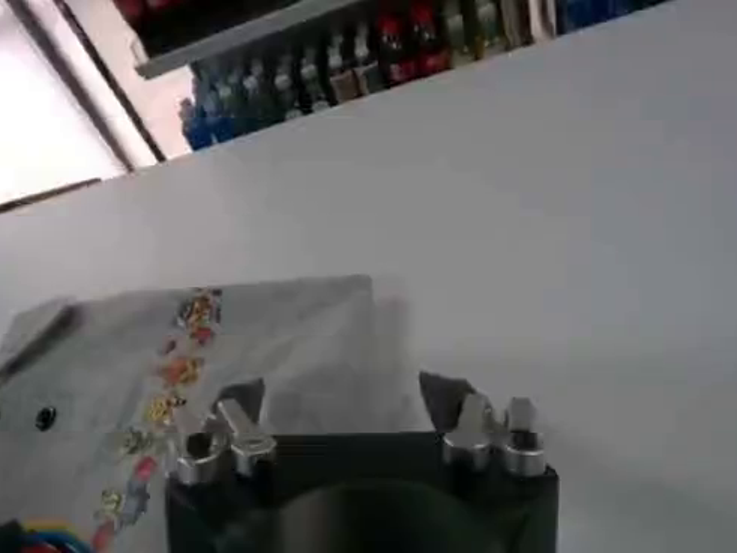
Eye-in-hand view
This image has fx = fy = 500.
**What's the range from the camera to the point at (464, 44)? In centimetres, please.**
Approx. 116.5 centimetres.

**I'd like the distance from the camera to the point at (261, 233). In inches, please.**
Approx. 15.0 inches.

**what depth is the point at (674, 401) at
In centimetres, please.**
Approx. 20.4 centimetres.

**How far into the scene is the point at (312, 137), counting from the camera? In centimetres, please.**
Approx. 46.5 centimetres.

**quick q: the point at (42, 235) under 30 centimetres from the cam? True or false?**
False.

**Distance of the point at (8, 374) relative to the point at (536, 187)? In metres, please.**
Approx. 0.377 metres.

